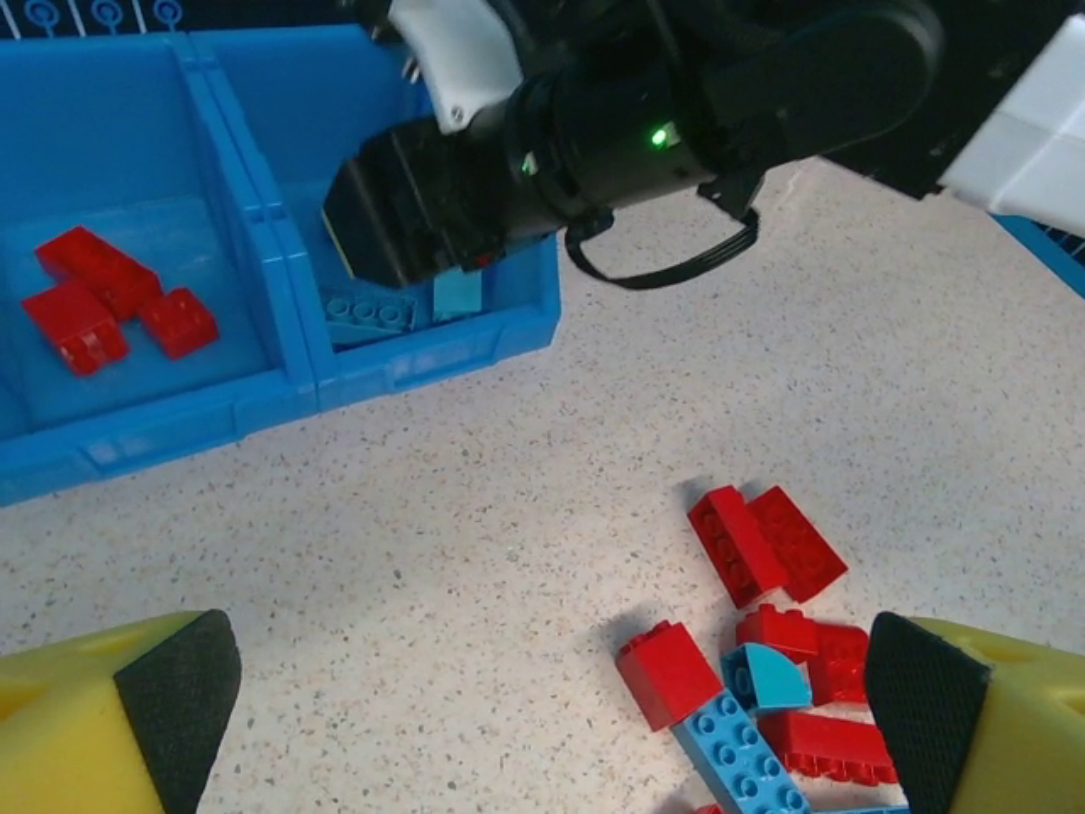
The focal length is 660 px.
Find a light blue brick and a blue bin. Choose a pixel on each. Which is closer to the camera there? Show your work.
Light blue brick: at (767, 682), depth ≈ 32.9 cm
Blue bin: at (119, 148), depth ≈ 42.0 cm
Depths: 32.9 < 42.0
Closer: light blue brick
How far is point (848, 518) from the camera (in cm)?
43.6
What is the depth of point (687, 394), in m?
0.469
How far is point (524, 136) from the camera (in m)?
0.245
